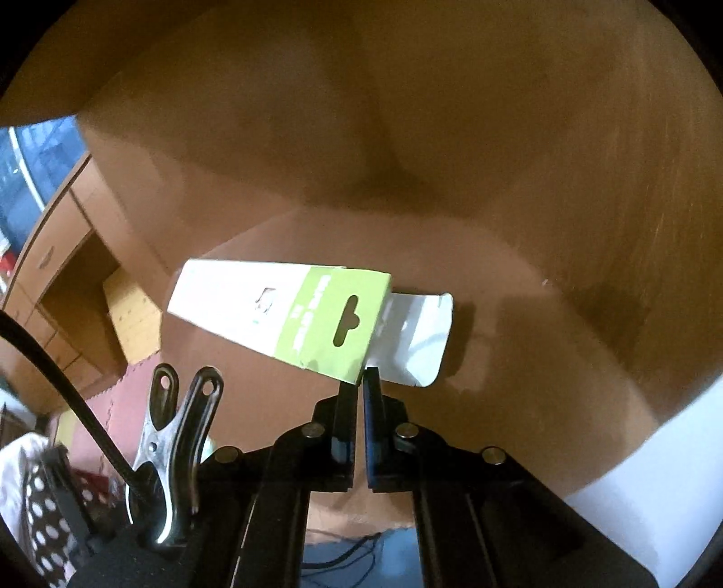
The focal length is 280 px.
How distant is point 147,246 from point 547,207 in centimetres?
48.2

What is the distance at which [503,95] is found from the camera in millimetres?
122

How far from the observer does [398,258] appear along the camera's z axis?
0.663ft

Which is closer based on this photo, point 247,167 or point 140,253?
point 247,167

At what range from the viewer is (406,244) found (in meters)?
0.210

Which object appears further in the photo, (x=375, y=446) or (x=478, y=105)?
(x=478, y=105)

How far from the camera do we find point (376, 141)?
1.077ft

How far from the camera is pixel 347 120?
30.1cm

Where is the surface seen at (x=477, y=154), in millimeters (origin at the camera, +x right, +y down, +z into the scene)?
(92, -120, 187)

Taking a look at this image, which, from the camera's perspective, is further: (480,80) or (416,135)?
(416,135)

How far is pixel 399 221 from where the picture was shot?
23.5cm

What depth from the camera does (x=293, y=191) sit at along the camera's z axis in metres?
0.346

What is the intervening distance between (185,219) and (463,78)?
0.371 meters

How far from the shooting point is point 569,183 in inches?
4.51

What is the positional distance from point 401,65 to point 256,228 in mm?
254

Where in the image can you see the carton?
(289, 311)

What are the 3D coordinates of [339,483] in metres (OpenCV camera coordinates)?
(-0.007, 0.050, 0.066)

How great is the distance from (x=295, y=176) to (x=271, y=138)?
0.062 metres
